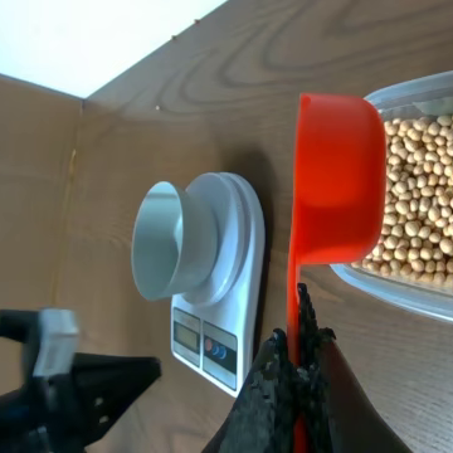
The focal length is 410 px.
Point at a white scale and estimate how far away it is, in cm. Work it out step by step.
Pixel: (213, 312)
Edges: (206, 377), (229, 173)
Size in the image = √((229 − 206)² + (377 − 173)²) = 205 px
True size ≈ 21.8 cm
Depth = focal length × true size / size in the image = 410 × 21.8 / 205 = 43.6 cm
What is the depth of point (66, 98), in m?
1.04
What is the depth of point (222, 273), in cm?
39.6
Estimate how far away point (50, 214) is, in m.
1.03
